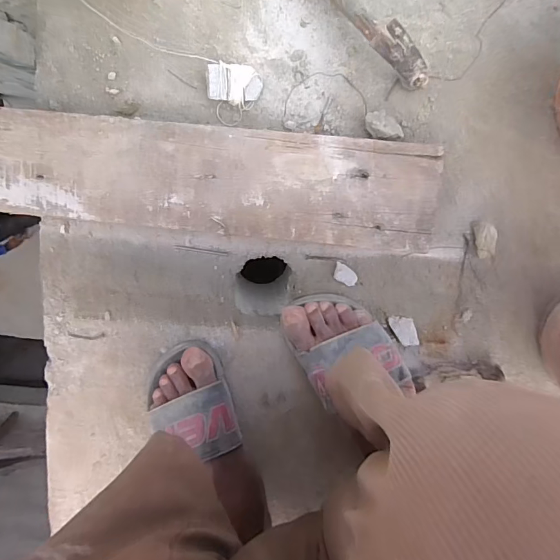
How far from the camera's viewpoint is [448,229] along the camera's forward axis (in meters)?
0.526

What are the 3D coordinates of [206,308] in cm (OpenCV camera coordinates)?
(-9.7, 3.4, 53.6)

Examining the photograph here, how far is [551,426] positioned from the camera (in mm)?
155

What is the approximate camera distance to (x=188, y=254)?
51.3 centimetres

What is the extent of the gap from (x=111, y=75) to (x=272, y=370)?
42.3 cm

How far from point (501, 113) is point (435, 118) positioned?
7.4 centimetres

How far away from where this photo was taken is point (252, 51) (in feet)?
1.473

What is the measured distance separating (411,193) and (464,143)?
109 mm

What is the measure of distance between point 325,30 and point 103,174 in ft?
0.986

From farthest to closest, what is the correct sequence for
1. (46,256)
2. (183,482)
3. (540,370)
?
(540,370)
(46,256)
(183,482)

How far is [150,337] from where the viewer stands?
0.538m

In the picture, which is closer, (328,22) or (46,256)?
(328,22)

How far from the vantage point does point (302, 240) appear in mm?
463

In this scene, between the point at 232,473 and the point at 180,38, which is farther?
the point at 232,473

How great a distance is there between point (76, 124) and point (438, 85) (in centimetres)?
40.8

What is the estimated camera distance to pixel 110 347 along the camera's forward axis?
0.544 meters

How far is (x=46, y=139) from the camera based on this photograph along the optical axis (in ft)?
1.336

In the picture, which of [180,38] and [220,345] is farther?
[220,345]

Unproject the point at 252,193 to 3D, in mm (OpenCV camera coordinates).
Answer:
(-31, -96, 439)

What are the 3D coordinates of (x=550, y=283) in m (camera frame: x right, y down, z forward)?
(0.327, -0.001, 0.553)

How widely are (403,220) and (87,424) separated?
49.0 centimetres

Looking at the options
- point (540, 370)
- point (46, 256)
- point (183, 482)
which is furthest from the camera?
point (540, 370)

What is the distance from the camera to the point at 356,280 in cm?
53.4
